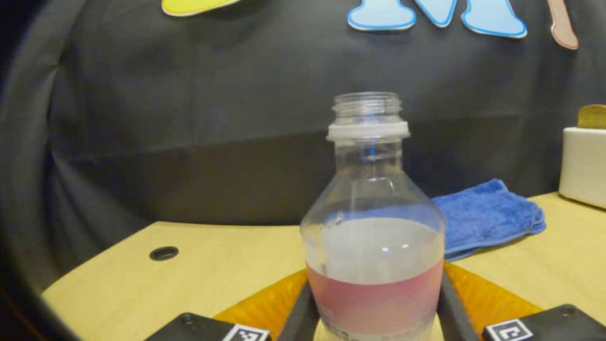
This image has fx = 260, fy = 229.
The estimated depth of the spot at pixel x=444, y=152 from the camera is 0.407 m.
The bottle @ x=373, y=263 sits 0.082 m from the camera.
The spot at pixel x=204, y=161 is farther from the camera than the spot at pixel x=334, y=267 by 0.383 m.
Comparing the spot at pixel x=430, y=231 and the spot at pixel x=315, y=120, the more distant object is the spot at pixel x=315, y=120.
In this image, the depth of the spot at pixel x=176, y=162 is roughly 0.483 m.
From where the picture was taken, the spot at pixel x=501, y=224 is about 0.282 m away.
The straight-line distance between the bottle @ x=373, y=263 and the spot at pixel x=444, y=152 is 0.405 m.
